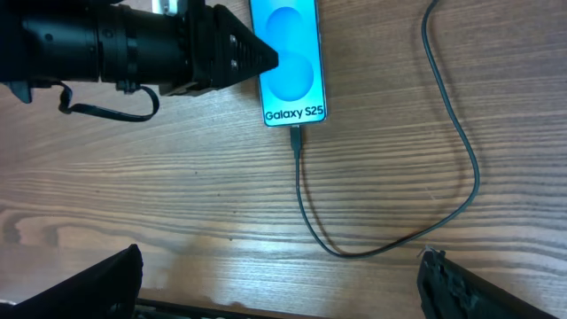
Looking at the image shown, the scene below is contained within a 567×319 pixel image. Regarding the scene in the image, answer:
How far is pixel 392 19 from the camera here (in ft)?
0.88

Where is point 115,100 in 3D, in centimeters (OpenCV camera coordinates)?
(-23.9, -8.4, 41.4)

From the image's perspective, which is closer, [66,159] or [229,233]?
[229,233]

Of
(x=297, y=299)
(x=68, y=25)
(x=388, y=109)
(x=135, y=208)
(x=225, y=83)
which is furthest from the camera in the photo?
(x=135, y=208)

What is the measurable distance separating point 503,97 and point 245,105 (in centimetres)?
25.2

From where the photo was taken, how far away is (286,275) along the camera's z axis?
14.13 inches

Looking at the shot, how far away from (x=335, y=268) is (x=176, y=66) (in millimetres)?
270

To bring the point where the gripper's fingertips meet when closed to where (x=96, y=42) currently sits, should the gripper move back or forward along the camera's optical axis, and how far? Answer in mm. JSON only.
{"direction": "forward", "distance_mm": 93}

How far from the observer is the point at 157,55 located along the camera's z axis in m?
0.21

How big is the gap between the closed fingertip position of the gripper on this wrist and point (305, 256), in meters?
0.27

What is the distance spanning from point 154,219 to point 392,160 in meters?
0.34

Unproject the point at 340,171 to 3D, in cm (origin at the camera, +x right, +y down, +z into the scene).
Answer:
(6.5, 1.4, 31.1)

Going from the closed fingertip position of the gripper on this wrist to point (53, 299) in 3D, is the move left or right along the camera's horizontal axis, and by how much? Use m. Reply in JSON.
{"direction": "left", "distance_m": 0.048}

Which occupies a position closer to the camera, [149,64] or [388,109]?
[149,64]

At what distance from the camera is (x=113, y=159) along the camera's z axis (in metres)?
0.44

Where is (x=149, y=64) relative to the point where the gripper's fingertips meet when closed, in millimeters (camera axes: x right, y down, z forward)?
(-96, -104, 115)

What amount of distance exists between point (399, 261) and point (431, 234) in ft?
0.15

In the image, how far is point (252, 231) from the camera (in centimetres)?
36.5

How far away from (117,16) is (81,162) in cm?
35.5

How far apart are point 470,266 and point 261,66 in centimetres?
28.2

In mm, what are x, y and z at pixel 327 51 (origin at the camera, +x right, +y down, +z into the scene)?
(48, -110, 295)

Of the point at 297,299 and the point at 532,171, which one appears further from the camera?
the point at 297,299

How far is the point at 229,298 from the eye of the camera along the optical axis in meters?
0.40

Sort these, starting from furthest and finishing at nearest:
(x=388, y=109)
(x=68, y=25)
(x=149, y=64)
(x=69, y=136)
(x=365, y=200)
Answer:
(x=69, y=136) → (x=365, y=200) → (x=388, y=109) → (x=149, y=64) → (x=68, y=25)

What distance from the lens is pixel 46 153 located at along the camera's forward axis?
1.621 ft

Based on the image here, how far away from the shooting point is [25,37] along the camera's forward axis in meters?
0.17

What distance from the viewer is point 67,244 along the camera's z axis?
1.688 ft
